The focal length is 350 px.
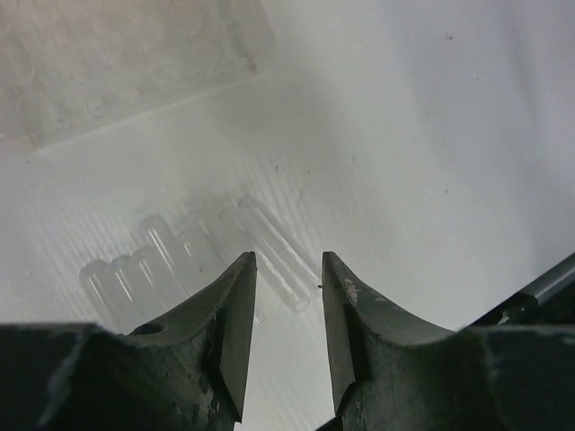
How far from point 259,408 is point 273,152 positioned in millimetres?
163

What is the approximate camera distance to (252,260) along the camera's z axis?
144 millimetres

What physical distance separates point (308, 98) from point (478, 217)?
160 mm

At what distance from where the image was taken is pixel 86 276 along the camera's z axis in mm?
188

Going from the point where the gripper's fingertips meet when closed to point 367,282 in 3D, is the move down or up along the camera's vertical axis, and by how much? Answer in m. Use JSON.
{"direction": "down", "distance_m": 0.027}

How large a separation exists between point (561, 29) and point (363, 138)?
0.201 m

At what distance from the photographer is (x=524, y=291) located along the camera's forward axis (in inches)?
11.30

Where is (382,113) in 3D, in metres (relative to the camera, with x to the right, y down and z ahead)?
(0.060, -0.068, 0.236)

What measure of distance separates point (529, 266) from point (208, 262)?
25.9 cm

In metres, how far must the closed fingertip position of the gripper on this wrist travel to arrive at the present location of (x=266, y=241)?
0.070

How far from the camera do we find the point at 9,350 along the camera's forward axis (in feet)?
0.107

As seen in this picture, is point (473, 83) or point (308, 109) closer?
point (308, 109)

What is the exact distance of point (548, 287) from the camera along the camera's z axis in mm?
292

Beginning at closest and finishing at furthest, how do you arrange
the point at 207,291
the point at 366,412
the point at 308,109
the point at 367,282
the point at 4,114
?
the point at 366,412 < the point at 207,291 < the point at 4,114 < the point at 308,109 < the point at 367,282

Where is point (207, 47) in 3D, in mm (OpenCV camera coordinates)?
(-49, -95, 198)

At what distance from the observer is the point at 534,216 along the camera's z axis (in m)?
0.285

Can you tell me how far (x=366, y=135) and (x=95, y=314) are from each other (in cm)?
19.5

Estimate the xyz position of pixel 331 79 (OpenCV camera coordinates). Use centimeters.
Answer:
(2.5, -8.7, 22.3)

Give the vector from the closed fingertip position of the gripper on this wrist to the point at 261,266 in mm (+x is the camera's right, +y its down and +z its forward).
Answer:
(-17, 13, 69)

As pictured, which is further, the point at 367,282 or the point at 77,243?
the point at 367,282

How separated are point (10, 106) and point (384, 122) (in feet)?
0.699

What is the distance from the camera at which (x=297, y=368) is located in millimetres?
230

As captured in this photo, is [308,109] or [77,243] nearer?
[77,243]

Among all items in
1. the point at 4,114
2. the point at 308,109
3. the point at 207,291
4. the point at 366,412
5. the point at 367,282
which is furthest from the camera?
the point at 367,282

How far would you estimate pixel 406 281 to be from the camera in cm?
25.1

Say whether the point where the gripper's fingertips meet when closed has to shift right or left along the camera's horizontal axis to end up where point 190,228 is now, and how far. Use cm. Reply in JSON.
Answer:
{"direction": "left", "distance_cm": 5.7}

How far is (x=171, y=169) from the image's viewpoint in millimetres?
198
